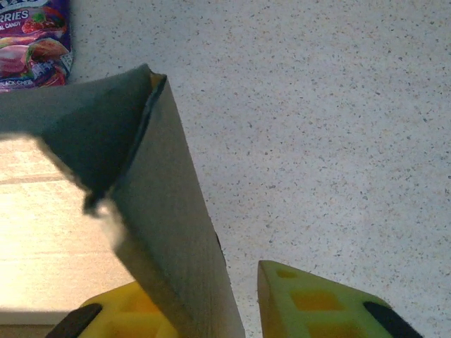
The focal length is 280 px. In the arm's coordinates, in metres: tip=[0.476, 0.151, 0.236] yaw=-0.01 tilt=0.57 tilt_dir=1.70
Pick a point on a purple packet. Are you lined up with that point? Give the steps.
Purple packet: pixel (35, 34)
Spot straight below the gripper: (246, 222)
Error right in the picture ≈ -0.236 m
Error up in the picture ≈ 0.215 m
Picture right, in the arm's axes = (cos(yaw), sin(yaw)) = (cos(-0.01), sin(-0.01)) = (1.000, -0.010)
Picture up, in the arm's axes = (-sin(yaw), cos(yaw)) = (0.010, 1.000)
Move = error right × picture right + error up × picture up = -0.236 × (1.000, -0.010) + 0.215 × (0.010, 1.000) = (-0.234, 0.217) m
New position = tip + move = (0.476, 0.151) + (-0.234, 0.217) = (0.242, 0.368) m
Length of the move = √((-0.234)² + 0.217²) = 0.319 m
Lined up (within 0.02 m)? 0.319 ≥ 0.02, so no
